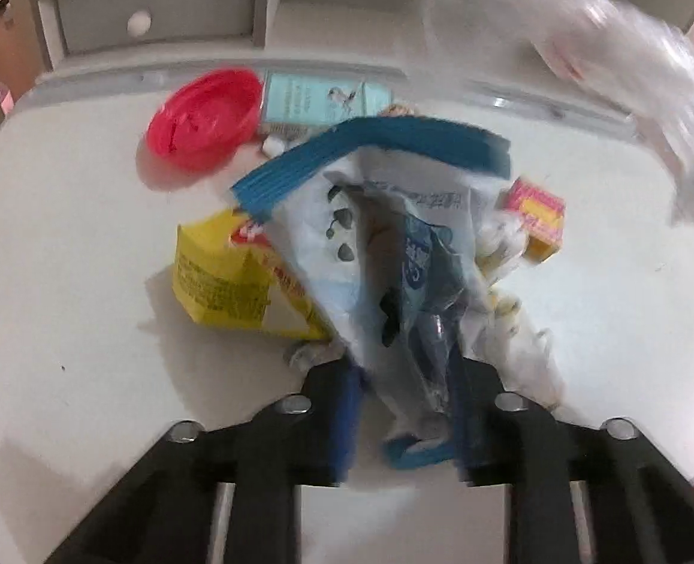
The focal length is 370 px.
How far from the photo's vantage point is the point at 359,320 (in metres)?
0.10

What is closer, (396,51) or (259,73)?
(259,73)

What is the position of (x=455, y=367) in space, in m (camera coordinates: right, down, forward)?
(0.029, 0.024, 0.095)

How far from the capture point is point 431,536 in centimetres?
13.7

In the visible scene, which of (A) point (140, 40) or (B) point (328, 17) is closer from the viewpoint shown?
(A) point (140, 40)

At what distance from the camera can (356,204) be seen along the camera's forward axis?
98mm

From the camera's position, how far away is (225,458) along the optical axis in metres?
0.07

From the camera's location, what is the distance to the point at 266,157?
0.735ft

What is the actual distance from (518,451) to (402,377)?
47 millimetres

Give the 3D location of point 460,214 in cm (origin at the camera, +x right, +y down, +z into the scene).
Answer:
(2.9, -1.7, 9.1)

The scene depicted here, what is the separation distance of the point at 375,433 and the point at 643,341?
0.20 m

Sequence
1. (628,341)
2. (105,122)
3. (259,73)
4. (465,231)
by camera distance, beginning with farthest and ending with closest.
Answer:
(259,73)
(105,122)
(628,341)
(465,231)

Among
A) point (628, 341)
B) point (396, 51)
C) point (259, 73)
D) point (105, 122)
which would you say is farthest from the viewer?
point (396, 51)

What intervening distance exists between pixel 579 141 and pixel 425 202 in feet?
1.04

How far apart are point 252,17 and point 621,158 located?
41.1cm

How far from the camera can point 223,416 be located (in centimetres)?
15.3

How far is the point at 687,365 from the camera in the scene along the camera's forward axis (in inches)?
7.51

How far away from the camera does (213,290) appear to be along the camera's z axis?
142 millimetres

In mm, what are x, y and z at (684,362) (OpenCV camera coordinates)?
(255, 73, 192)

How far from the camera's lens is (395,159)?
0.307ft

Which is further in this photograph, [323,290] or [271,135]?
[271,135]

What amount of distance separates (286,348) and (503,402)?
115 millimetres

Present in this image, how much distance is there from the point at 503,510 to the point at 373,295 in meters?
0.14
